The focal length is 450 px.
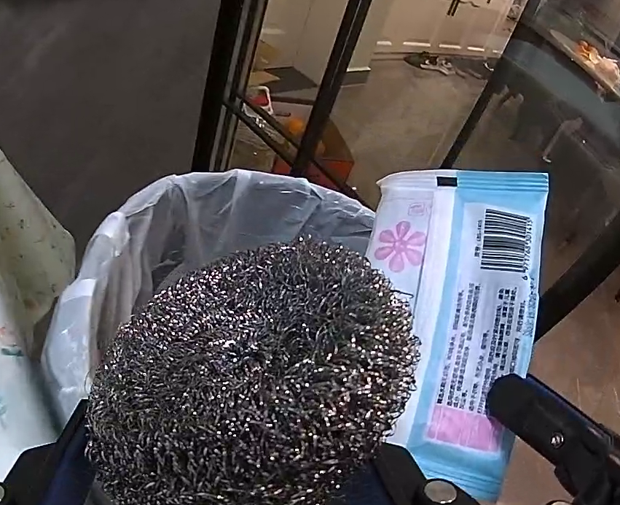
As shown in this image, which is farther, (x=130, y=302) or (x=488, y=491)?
(x=130, y=302)

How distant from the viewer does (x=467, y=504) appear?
0.222 ft

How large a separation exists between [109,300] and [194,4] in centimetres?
66.8

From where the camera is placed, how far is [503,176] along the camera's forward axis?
19.2cm

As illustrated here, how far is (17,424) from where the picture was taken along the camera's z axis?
0.511 ft

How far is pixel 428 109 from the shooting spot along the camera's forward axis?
0.623 metres

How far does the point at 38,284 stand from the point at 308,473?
591 millimetres

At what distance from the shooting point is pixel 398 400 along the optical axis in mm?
85

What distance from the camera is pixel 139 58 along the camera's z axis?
700mm

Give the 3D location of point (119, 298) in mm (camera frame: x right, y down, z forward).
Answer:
(-114, 27, 250)

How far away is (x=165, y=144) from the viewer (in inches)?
35.53

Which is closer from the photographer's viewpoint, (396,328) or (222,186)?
(396,328)

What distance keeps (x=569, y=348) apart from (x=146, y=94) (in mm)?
1666

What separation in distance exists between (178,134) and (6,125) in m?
0.383

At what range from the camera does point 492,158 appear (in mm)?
578

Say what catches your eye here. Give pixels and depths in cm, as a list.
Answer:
- lined bin [136,221]: 24.9 cm

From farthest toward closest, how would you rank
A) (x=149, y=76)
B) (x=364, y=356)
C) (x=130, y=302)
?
(x=149, y=76)
(x=130, y=302)
(x=364, y=356)

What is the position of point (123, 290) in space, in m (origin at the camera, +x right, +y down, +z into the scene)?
(-0.112, 0.022, 0.254)
